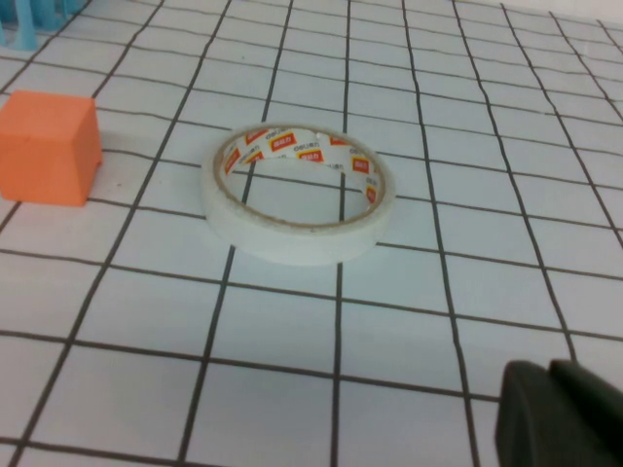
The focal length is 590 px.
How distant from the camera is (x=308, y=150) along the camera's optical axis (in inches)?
12.53

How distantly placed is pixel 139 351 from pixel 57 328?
1.23 inches

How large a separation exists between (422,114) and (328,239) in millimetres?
165

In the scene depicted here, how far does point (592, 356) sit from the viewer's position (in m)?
0.244

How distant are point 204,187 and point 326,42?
224 millimetres

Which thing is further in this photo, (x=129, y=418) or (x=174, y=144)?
(x=174, y=144)

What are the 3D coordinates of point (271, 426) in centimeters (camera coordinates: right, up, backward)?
(-1.1, -6.3, -19.7)

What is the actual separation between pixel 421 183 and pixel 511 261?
66 mm

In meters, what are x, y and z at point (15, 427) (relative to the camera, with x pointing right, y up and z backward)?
(-0.090, -0.059, -0.185)

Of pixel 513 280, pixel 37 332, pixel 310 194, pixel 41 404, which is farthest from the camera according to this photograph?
pixel 310 194

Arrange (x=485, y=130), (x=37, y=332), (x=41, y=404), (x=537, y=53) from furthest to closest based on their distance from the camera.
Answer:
1. (x=537, y=53)
2. (x=485, y=130)
3. (x=37, y=332)
4. (x=41, y=404)

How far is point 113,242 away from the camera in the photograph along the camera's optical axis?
0.825 ft

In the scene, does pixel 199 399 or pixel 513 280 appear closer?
pixel 199 399

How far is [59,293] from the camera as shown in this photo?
8.93 inches

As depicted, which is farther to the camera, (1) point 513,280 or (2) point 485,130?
(2) point 485,130

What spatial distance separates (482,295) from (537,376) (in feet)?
0.531

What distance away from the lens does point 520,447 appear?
0.098 metres

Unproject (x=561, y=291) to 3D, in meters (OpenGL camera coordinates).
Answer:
(0.118, -0.024, -0.271)

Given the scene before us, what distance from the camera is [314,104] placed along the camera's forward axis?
0.369m

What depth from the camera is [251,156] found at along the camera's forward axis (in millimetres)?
310

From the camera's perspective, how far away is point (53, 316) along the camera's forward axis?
21.8cm

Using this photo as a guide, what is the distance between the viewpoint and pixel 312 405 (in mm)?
206

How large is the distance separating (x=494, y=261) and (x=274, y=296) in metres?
0.110
